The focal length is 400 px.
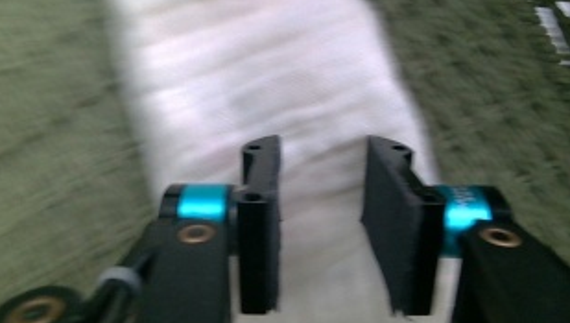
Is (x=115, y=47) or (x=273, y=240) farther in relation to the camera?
(x=115, y=47)

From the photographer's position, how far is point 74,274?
13.3 centimetres

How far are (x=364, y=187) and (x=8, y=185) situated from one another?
0.116 m

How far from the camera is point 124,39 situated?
13.1 cm

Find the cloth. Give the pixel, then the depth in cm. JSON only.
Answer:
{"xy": [262, 48], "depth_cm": 13.1}

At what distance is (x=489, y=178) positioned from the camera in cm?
13.4

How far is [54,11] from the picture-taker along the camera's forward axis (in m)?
0.130

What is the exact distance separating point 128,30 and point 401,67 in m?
0.092

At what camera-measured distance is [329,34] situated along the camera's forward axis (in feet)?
0.432

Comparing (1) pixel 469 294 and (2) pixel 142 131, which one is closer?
(1) pixel 469 294

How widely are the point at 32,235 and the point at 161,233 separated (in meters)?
0.088

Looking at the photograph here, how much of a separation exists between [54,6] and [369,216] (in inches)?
4.77

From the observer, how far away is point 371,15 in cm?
13.2

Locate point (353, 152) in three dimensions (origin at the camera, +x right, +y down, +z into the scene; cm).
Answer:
(2.2, -0.3, 13.2)

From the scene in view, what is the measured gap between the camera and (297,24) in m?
0.131

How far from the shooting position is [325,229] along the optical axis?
11.7 cm

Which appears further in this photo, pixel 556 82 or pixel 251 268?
pixel 556 82

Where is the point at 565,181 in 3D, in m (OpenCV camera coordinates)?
(0.094, 0.007, 0.134)
